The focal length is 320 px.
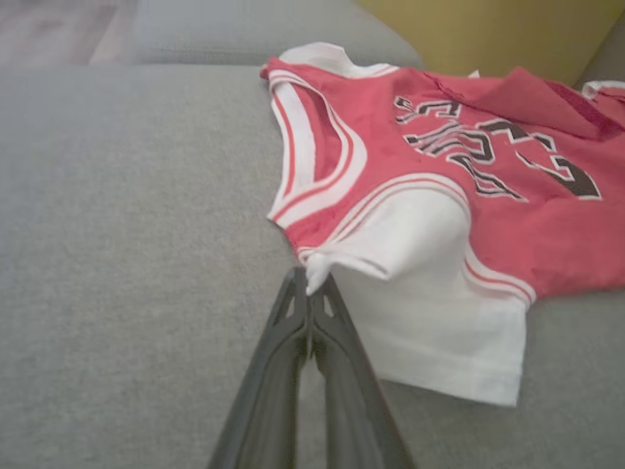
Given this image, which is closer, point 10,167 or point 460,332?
point 460,332

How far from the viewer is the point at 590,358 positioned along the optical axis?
0.158 meters

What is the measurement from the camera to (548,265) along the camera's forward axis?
17.6cm

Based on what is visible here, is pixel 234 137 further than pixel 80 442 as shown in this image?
Yes

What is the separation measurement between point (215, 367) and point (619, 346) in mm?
211

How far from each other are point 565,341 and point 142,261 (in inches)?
8.64

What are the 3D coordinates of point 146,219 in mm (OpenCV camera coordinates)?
(-88, -8, 168)

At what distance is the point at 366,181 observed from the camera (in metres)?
0.189

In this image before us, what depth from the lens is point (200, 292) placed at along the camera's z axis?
0.146 metres

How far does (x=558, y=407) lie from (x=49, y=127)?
0.346 m

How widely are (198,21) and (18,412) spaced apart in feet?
1.947

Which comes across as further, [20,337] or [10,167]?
[10,167]

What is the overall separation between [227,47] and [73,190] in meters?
0.430

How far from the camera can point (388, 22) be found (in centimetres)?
80.4

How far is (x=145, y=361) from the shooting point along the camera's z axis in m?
0.124

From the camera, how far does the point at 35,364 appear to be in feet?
0.381

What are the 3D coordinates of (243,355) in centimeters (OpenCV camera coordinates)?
(-2.9, 5.1, 13.1)

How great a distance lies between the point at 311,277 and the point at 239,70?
0.311 meters

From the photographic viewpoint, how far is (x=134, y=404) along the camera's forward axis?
0.114 metres

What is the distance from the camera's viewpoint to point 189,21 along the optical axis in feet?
1.709

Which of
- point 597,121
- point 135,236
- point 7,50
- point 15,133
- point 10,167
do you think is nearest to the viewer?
point 135,236

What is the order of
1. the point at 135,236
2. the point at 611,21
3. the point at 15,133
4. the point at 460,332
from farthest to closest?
the point at 611,21
the point at 15,133
the point at 135,236
the point at 460,332

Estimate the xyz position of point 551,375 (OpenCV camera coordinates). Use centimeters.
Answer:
(11.6, 6.8, 14.9)
